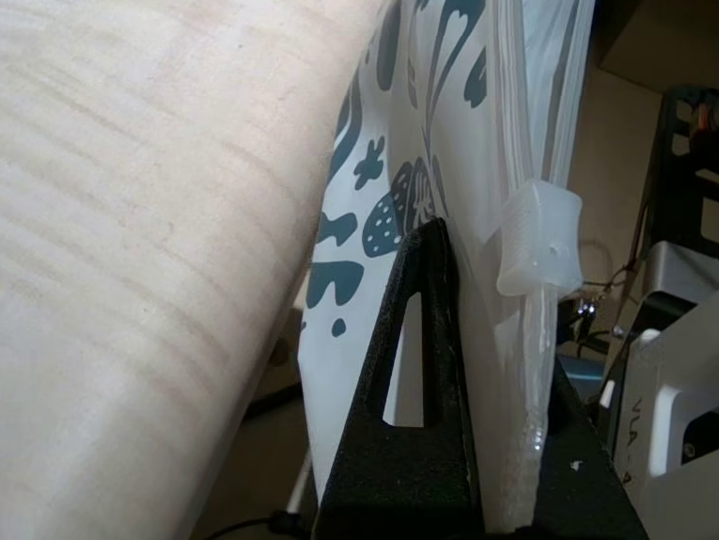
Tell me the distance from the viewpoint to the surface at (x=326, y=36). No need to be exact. approximately 29 centimeters
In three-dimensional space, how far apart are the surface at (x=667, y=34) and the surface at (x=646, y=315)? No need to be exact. approximately 107 centimeters
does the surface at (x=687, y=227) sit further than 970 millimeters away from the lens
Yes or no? no
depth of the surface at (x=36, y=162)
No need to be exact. approximately 23 centimeters
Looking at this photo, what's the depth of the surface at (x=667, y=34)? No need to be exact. approximately 128 centimeters
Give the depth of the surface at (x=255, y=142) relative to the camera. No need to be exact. approximately 25 centimeters
